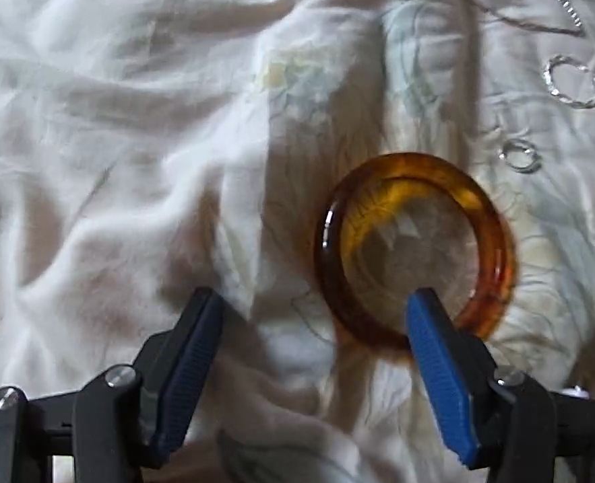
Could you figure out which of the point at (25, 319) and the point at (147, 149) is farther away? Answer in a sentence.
That's the point at (147, 149).

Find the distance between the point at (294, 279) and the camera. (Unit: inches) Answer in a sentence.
The depth is 5.0 inches.

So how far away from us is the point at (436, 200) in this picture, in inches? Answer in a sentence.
The depth is 6.1 inches.

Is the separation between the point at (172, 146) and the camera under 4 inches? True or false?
false

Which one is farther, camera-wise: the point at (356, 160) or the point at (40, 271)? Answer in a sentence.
The point at (356, 160) sits farther back.

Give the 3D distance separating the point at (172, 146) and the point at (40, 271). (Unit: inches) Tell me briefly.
roughly 2.6 inches

